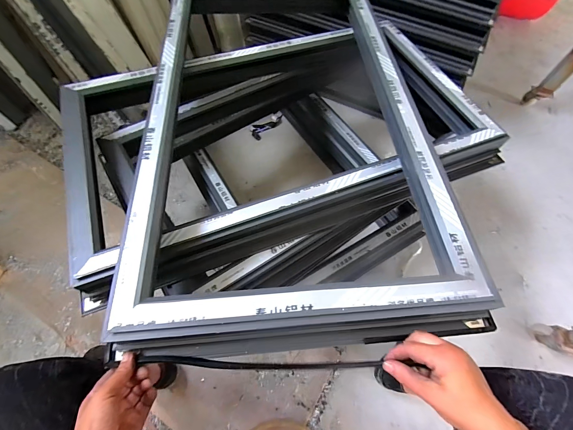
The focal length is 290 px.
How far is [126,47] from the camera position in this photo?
1.059 meters

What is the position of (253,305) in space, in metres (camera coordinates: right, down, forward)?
(-0.042, 0.115, 0.365)

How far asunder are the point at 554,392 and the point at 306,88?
37.28 inches

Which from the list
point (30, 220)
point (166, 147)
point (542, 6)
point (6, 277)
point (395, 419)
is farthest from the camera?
point (542, 6)

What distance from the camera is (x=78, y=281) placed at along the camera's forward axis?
0.453 m

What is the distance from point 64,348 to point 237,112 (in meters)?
0.836

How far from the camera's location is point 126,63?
1.061 meters

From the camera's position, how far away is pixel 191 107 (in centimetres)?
74.2

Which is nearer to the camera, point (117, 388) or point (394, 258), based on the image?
point (117, 388)

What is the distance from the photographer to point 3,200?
997 millimetres

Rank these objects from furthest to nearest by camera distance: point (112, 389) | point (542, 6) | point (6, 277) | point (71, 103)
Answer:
point (542, 6) > point (6, 277) > point (71, 103) > point (112, 389)

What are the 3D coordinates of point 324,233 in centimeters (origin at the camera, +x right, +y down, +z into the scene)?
(8.2, 4.1, 62.3)

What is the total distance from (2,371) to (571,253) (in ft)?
5.233

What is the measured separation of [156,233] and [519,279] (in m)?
1.102

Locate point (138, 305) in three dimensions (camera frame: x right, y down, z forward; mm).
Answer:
(-183, 112, 357)

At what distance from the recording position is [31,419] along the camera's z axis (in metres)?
0.325

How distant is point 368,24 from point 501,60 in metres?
1.466

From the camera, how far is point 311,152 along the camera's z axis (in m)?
1.245

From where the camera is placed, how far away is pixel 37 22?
2.975ft

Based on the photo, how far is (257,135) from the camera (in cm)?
121.2

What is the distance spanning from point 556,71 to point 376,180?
1.296 m

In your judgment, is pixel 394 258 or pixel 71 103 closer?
pixel 71 103

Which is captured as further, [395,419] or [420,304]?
[395,419]
